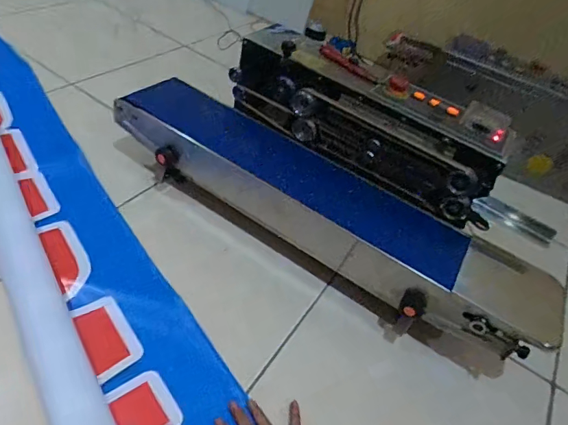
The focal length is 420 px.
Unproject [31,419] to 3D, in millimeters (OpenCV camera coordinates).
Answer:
(-342, 280, 564)

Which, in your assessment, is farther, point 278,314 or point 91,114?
point 91,114

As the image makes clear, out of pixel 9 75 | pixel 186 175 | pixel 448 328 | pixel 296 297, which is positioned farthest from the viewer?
pixel 9 75

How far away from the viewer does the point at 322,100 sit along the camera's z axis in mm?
762

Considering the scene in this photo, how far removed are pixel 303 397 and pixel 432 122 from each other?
1.685 feet

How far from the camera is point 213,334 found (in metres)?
0.710

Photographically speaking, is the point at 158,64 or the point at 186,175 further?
the point at 158,64

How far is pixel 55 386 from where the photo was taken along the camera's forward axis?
1.680 feet

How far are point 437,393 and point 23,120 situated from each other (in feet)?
3.231

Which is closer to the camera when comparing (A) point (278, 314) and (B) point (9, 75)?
(A) point (278, 314)

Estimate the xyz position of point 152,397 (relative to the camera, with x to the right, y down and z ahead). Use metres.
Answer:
(-0.176, 0.248, 0.557)

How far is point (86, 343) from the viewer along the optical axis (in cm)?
59.3

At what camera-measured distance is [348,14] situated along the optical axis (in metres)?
1.545

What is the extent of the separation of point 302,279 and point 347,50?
1.102m

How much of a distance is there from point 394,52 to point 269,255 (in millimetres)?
904

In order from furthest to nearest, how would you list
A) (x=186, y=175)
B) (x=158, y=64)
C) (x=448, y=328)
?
(x=158, y=64), (x=186, y=175), (x=448, y=328)

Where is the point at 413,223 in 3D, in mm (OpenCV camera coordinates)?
(216, 18, 692)

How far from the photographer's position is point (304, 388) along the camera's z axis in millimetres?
595

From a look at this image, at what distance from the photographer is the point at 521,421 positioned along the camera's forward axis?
662 millimetres

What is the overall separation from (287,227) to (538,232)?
1.322 feet

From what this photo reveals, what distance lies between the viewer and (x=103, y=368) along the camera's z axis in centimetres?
57.4

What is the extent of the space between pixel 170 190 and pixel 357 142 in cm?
37.5

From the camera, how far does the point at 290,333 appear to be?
0.656 m
